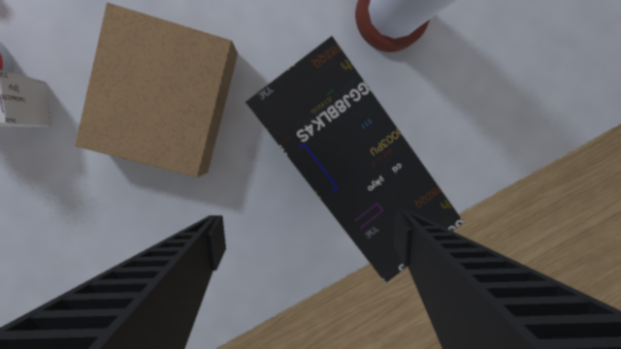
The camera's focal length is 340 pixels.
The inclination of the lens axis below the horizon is 82°.
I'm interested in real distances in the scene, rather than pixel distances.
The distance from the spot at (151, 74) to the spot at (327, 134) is 26.2 centimeters.
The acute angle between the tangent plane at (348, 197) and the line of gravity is 90°.
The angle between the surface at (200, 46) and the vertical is 90°.
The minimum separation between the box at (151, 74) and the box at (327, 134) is 5.3 centimeters.
